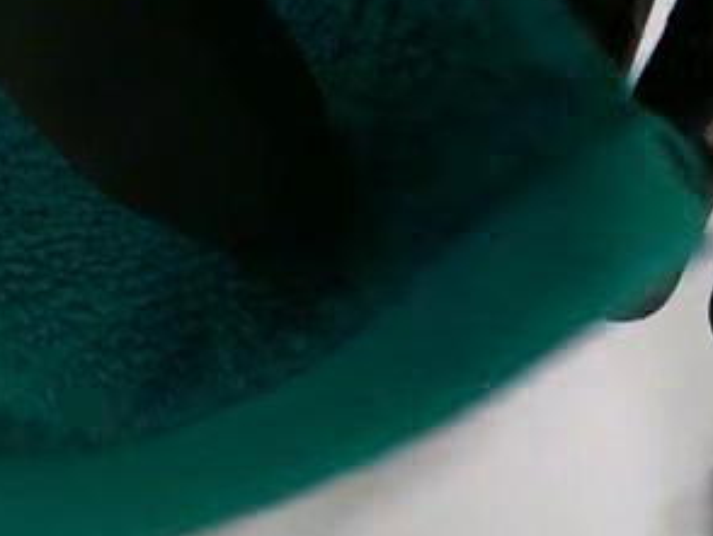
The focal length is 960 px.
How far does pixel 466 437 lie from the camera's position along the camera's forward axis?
235 mm

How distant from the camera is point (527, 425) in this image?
249 mm

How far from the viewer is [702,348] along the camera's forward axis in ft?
1.012

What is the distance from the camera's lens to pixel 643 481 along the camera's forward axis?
271 mm

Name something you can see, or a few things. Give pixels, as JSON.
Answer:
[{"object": "towel", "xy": [81, 323]}]
